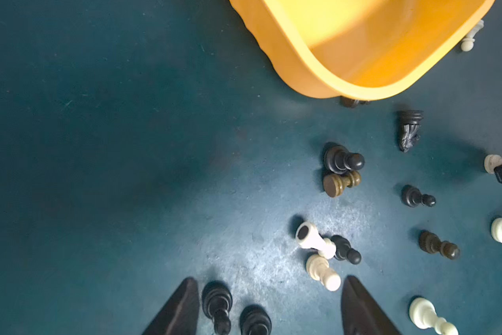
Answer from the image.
In a horizontally flipped copy of this photo, which side of the dark pawn at 254,319 would the black pawn at 344,251 be on: right or left?
Options: left | right
-> left
Suppose the black pawn at 344,251 is to be moved into the dark pawn at 254,319's column of the photo. Is the needed shift toward the right?
Options: yes | no
-> no
